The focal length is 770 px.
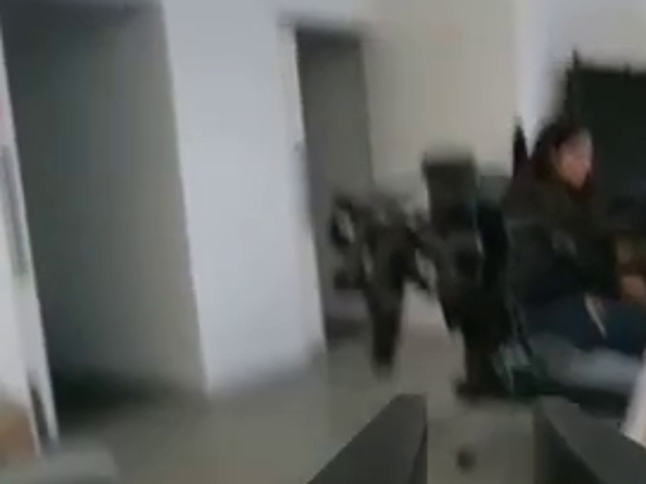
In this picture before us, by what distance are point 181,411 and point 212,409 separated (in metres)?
0.182

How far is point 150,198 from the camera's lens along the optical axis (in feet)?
14.302

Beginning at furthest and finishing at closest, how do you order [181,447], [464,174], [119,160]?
[119,160]
[181,447]
[464,174]

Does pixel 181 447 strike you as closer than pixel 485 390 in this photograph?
No

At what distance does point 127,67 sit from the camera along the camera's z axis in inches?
169.55

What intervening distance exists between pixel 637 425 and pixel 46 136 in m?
4.418

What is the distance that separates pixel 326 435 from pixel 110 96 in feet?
7.171

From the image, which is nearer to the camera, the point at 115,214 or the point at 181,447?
the point at 181,447

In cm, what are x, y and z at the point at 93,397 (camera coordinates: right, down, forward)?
(-133.0, 92.3, 469.8)

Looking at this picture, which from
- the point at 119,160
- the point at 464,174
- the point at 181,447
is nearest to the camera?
the point at 464,174

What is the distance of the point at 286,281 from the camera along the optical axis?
4.723 meters

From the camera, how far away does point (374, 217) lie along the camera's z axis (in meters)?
0.836

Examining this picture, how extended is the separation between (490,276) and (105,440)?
131.02 inches

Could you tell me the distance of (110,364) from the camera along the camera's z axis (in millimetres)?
4695

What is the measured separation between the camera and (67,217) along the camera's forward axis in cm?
467.3

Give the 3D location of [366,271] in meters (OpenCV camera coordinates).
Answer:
(0.047, 0.031, 0.802)

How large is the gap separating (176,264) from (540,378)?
140.93 inches

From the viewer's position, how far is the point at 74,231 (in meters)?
4.662

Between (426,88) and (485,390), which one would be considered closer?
(485,390)

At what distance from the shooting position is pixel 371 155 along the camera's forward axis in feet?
17.163

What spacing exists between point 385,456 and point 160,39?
431.1 cm

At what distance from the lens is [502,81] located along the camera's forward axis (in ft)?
15.297

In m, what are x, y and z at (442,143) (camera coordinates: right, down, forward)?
(0.770, -0.620, 4.911)
